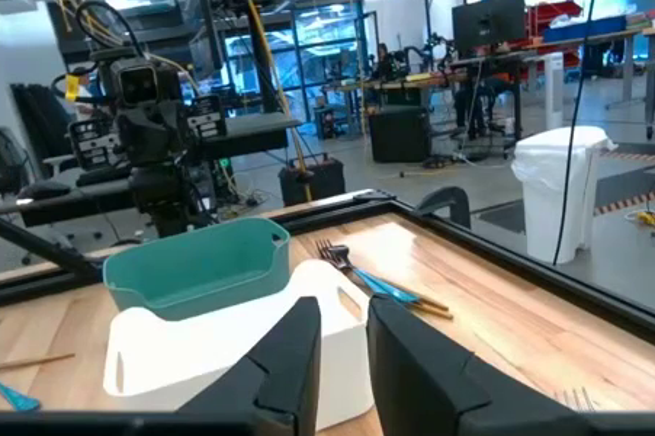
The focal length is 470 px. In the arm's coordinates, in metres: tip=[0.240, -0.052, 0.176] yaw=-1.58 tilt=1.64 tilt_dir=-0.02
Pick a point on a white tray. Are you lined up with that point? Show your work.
White tray: pixel (169, 358)
Spot straight below the gripper: below the image
Gap right in the image ≈ -0.154 m
Gap up in the image ≈ 0.266 m
Image right, in the arm's axes = (cos(yaw), sin(yaw)) = (cos(-1.58), sin(-1.58)) = (-0.009, -1.000)
Image up, in the arm's axes = (-sin(yaw), cos(yaw)) = (1.000, -0.009)
Move = gap right × image right + gap up × image up = -0.154 × (-0.009, -1.000) + 0.266 × (1.000, -0.009) = (0.267, 0.152) m
Goal = tip + move = (0.240, -0.052) + (0.267, 0.152) = (0.507, 0.100) m
Distance to move = √(0.267² + 0.152²) = 0.307 m
Lined up (within 0.02 m)? 0.307 ≥ 0.02, so no
